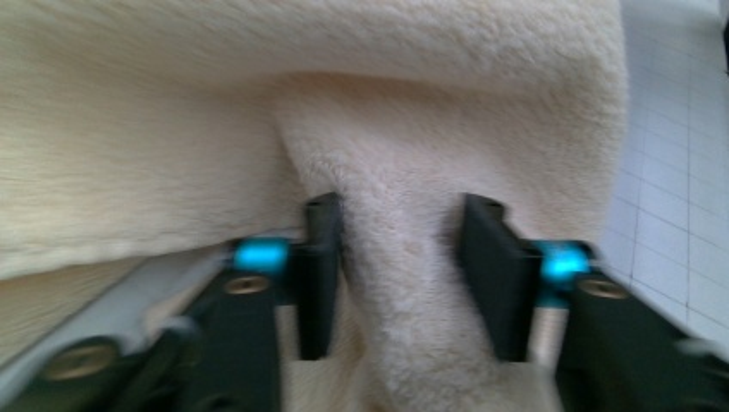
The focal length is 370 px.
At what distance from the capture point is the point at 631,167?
18.6 centimetres

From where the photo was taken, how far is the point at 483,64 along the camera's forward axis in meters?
0.110

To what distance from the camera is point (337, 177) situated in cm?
11.1

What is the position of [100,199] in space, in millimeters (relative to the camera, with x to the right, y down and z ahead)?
(-84, -2, 118)

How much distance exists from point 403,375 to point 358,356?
0.052 ft

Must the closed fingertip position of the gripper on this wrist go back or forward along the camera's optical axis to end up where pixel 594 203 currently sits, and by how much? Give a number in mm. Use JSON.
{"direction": "forward", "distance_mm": 22}

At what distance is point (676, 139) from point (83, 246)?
0.901 ft

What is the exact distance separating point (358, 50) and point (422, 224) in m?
0.054

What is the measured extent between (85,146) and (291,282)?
93mm

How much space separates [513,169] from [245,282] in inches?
4.03

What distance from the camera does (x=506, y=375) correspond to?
90mm

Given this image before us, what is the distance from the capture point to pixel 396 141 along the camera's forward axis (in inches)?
4.96

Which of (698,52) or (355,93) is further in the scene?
(698,52)

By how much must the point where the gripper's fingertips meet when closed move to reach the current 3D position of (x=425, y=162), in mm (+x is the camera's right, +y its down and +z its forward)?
(11, -22, 12)

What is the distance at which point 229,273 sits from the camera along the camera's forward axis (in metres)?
0.075

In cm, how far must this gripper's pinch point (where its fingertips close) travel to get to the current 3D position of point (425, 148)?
3.3

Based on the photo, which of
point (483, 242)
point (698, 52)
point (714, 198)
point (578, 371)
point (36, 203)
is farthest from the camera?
point (698, 52)

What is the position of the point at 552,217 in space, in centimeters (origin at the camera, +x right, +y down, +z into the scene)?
(6.9, 0.4, 13.7)

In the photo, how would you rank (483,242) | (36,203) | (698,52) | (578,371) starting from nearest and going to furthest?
(578,371) → (483,242) → (36,203) → (698,52)

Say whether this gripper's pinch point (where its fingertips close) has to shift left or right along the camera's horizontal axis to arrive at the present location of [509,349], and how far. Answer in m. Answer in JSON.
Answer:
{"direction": "right", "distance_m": 0.022}

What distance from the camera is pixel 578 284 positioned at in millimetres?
72

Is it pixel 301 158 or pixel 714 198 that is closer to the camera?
pixel 301 158

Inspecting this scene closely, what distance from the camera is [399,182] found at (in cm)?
11.6

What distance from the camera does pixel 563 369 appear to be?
0.238 ft

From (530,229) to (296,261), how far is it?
91mm

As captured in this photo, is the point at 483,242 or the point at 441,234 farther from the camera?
the point at 441,234

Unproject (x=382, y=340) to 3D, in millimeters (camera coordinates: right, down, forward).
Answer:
(4, 33, 92)
